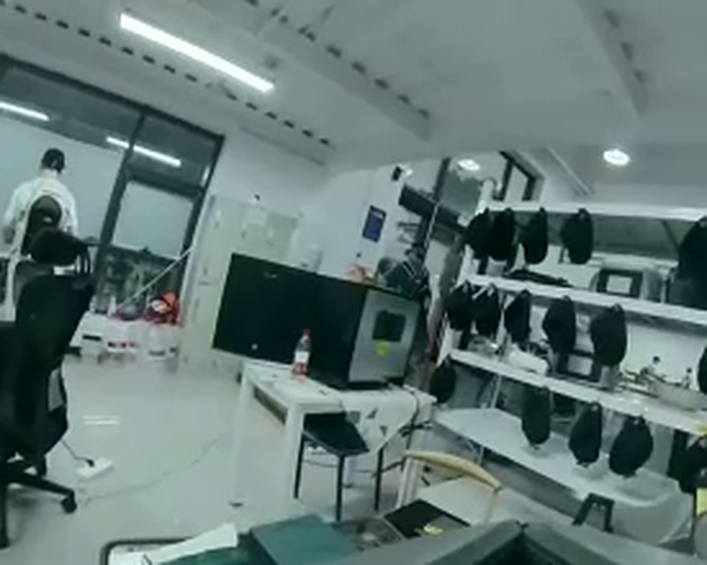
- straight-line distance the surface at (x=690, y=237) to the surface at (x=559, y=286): 2 ft
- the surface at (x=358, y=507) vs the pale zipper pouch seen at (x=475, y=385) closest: no pale zipper pouch in this image
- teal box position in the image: (x=291, y=543)
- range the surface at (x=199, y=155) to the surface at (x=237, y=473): 12 ft
